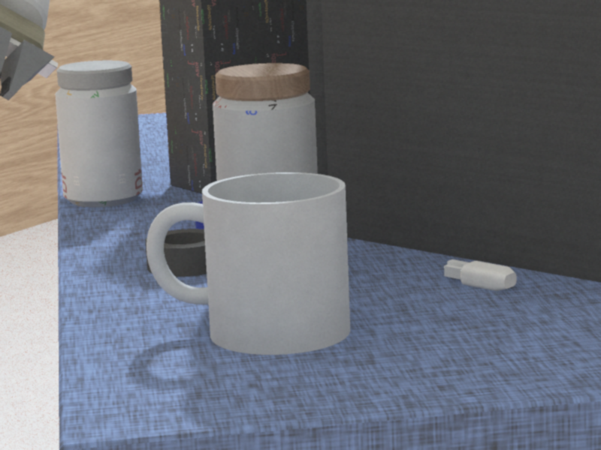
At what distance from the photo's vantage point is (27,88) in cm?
511.4

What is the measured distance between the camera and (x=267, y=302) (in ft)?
2.842

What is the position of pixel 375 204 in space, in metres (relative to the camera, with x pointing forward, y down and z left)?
(1.090, -0.014, -0.050)

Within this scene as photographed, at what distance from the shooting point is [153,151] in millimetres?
1439

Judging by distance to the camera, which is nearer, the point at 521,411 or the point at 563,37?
the point at 521,411

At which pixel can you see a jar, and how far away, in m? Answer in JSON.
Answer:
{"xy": [98, 133], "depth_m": 1.215}

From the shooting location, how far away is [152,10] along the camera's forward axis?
557.9 centimetres

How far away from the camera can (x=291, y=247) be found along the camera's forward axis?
2.820 ft

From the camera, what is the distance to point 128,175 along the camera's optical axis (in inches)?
48.56

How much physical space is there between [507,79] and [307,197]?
0.528 ft

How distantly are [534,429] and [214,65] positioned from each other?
529 mm

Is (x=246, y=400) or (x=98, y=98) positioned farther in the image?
(x=98, y=98)

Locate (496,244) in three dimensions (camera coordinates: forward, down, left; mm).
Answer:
(1029, 12, -124)

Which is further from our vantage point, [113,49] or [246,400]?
[113,49]

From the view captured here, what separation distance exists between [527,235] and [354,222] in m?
0.141

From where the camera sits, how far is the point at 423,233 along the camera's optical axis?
1067 mm

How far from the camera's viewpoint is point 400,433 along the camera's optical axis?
0.778 meters

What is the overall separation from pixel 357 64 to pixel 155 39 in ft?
15.084
